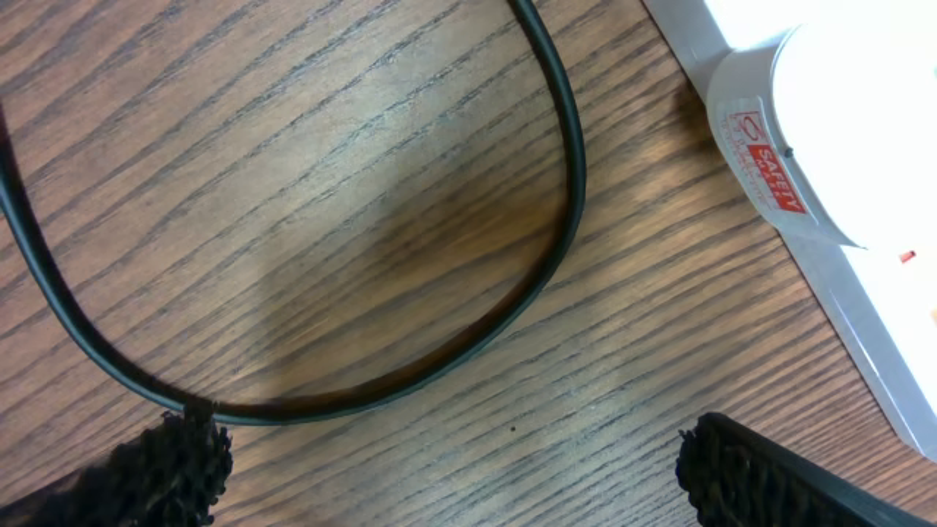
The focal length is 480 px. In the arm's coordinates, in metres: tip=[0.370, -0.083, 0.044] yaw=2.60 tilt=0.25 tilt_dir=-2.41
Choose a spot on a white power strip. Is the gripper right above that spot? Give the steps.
White power strip: pixel (876, 340)
Where the gripper would land: (452, 344)
Error right in the image: about 0.119 m
Error up in the image: about 0.005 m
Image right, in the arm's axes = (cos(yaw), sin(yaw)) = (cos(2.60), sin(2.60)) = (-0.857, 0.516)
Image up, in the arm's axes = (-sin(yaw), cos(yaw)) = (-0.516, -0.857)
Move = error right * image right + error up * image up = 0.119 * (-0.857, 0.516) + 0.005 * (-0.516, -0.857) = (-0.105, 0.057) m
Goal = tip + move = (0.370, -0.083) + (-0.105, 0.057) = (0.265, -0.026) m
Length of the move = sqrt((-0.105)^2 + 0.057^2) = 0.119 m
Lined up (within 0.02 m)? 0.119 >= 0.02, so no
